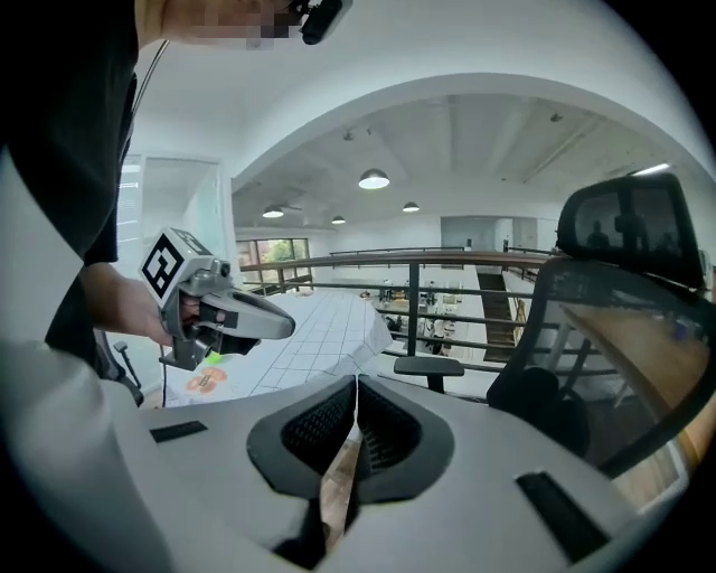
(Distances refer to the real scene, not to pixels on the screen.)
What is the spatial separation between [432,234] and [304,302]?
241.22 inches

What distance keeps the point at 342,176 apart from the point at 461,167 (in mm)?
3743

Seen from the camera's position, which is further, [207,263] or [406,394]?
[207,263]

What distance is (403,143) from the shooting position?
3.192 m

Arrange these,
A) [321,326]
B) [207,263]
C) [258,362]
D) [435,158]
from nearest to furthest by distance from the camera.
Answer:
[207,263]
[258,362]
[321,326]
[435,158]

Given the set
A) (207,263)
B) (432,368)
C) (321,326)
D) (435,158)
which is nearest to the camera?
(207,263)

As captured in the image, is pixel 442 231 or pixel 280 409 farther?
pixel 442 231

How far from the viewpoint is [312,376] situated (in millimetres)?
371

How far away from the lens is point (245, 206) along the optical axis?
3909 mm

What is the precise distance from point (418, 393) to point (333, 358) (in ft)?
1.280

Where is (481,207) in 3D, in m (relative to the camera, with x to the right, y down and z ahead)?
(4.276, -2.902, 4.699)

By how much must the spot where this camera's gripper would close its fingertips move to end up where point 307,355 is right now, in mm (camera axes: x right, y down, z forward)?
(-139, 131, 350)

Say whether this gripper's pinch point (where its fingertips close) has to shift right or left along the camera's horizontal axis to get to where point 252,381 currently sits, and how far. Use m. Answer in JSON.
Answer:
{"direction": "left", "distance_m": 0.256}

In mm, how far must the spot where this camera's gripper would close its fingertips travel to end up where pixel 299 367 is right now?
362

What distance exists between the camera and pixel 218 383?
32.8cm

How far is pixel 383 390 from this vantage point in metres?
0.087

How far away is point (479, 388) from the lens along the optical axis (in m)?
0.922

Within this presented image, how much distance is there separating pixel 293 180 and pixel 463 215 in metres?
5.694

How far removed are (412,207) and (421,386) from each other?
5.562 meters

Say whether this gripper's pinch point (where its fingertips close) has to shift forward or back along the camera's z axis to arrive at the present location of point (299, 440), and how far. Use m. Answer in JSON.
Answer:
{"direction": "back", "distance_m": 0.048}

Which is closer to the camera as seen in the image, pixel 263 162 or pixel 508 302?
pixel 263 162

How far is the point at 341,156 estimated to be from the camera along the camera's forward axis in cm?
341.4

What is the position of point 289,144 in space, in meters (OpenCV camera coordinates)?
(-0.666, -1.420, 1.257)

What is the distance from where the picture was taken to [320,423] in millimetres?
71

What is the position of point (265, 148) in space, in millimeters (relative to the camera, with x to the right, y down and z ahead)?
(-934, -1451, 1270)

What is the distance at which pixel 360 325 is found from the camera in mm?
619

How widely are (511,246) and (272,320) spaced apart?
7536mm
